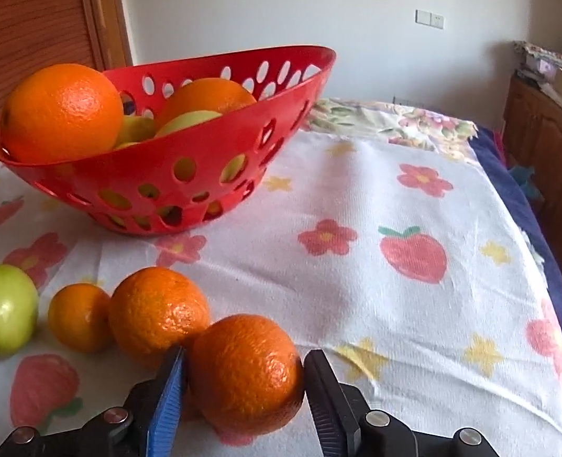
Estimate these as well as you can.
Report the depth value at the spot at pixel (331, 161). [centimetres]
28.1 cm
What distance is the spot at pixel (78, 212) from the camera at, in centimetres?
23.3 cm
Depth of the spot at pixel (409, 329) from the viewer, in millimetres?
152 mm
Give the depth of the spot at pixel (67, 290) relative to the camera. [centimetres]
12.9 cm
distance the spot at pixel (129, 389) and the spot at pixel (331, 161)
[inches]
9.3 in
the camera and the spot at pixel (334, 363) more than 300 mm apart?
No
